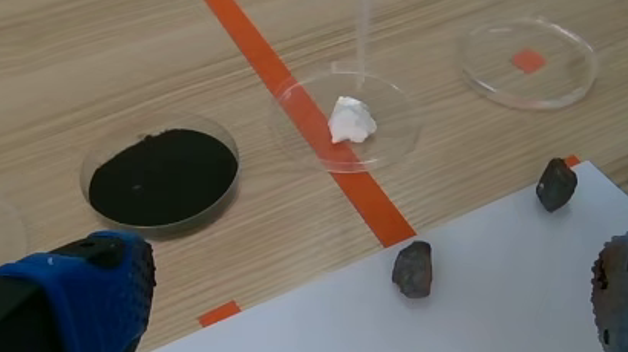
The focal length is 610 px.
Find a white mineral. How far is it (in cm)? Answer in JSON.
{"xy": [354, 120], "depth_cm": 35.6}
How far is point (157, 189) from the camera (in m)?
0.340
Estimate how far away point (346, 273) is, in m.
0.311
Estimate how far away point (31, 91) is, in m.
0.392
